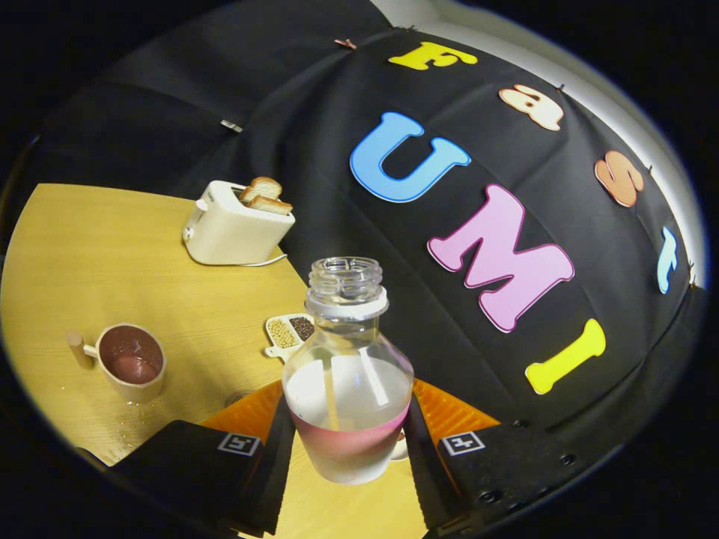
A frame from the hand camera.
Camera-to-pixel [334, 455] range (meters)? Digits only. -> 0.09
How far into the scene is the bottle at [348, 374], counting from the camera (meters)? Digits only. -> 0.09
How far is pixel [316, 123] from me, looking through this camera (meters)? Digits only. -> 0.72
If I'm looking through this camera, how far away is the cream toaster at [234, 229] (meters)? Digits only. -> 0.41
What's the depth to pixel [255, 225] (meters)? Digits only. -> 0.45
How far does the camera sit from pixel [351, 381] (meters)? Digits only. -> 0.09
